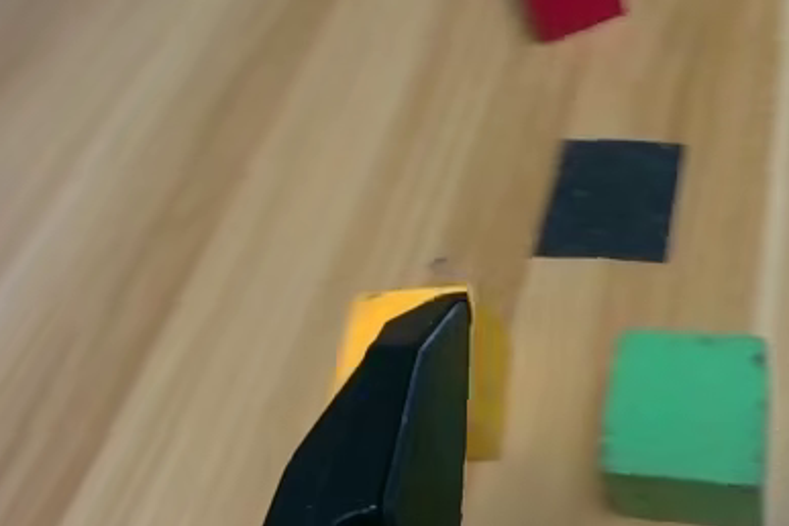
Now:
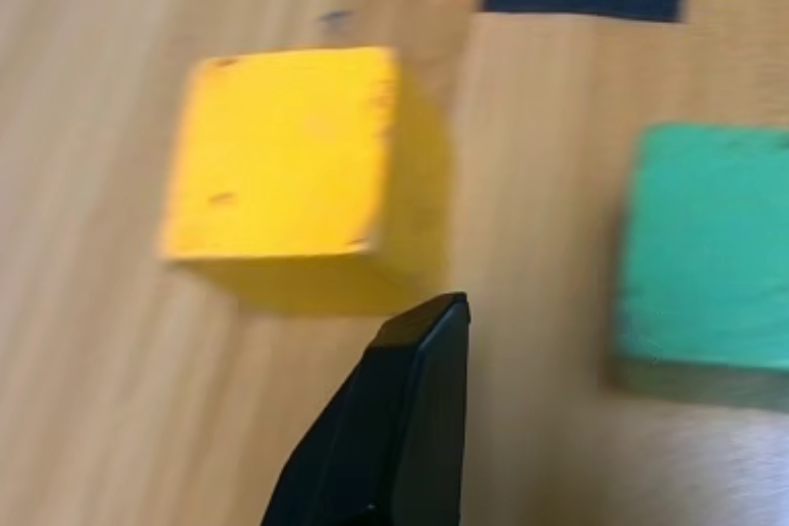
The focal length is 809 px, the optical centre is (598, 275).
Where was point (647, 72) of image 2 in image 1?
[642, 296]
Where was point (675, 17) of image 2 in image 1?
[663, 259]
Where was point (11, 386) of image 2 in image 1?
[211, 509]
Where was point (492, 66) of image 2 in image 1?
[539, 294]
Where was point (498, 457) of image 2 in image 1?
out of view
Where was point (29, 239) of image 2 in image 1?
[230, 411]
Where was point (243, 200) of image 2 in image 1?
hidden
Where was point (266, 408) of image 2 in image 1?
out of view
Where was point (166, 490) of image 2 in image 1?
out of view
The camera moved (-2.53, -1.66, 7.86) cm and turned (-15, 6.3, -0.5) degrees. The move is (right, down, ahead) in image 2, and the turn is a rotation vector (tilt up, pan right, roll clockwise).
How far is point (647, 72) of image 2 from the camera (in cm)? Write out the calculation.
Same point in image 1: (642, 296)
Lens distortion: small
Corrected for the turn = (642, 296) rotated by (15, -6.3, 0.5) degrees = (553, 80)
Parallax in x = 553 - 647 = -94 px
Pixels from centre = 553 - 598 = -45 px
Depth = (focal length * move right - pixels from centre * move ahead) / parallax = (809 * (-2.53) - (-45) * 7.86) / (-94) = (-2046.77 - (-353.7)) / (-94) = -1693.07 / (-94) = 18.0 cm
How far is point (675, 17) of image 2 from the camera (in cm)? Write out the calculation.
Same point in image 1: (663, 259)
Lens distortion: small
Corrected for the turn = (663, 259) rotated by (15, -6.3, 0.5) degrees = (575, 41)
Parallax in x = 575 - 675 = -100 px
Pixels from centre = 575 - 598 = -23 px
Depth = (focal length * move right - pixels from centre * move ahead) / parallax = (809 * (-2.53) - (-23) * 7.86) / (-100) = (-2046.77 - (-180.78)) / (-100) = -1865.99 / (-100) = 18.7 cm
